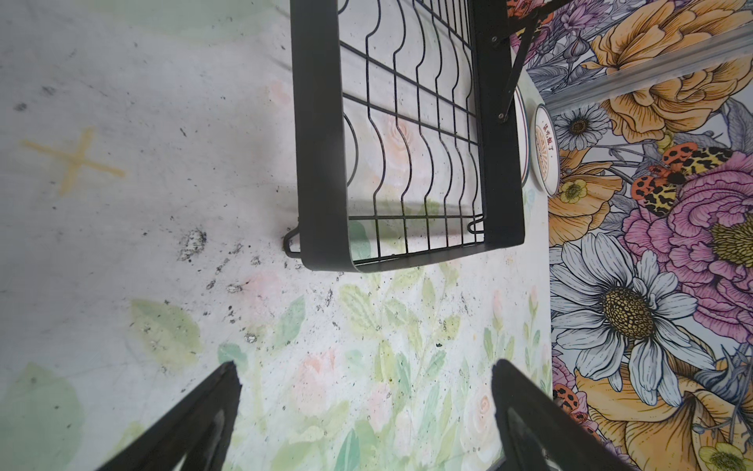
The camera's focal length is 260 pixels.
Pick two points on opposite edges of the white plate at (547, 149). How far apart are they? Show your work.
Actual size ≈ 18.6 cm
Edge pixels: (544, 107), (546, 191)
Size in the image = √((546 − 544)² + (191 − 107)²) = 84 px
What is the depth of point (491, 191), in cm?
35.0
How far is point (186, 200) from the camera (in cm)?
15.1
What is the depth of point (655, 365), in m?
0.546
